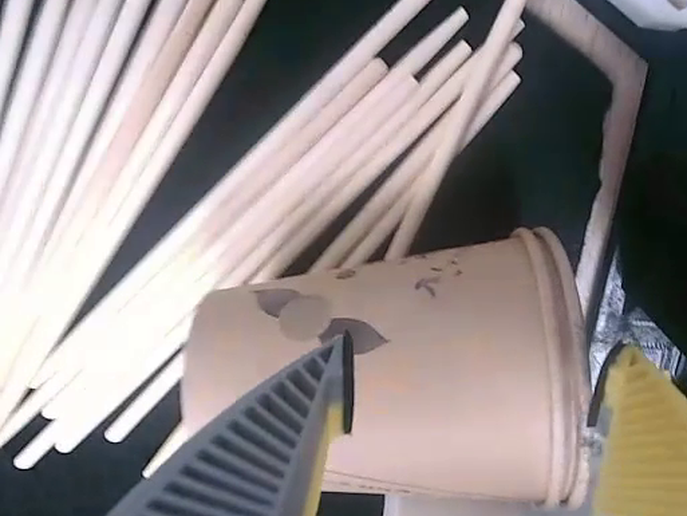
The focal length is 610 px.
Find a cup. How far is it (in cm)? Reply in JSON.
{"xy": [429, 367], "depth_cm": 13.7}
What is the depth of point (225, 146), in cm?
19.6
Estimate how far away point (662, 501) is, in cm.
8.7
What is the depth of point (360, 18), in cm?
18.3
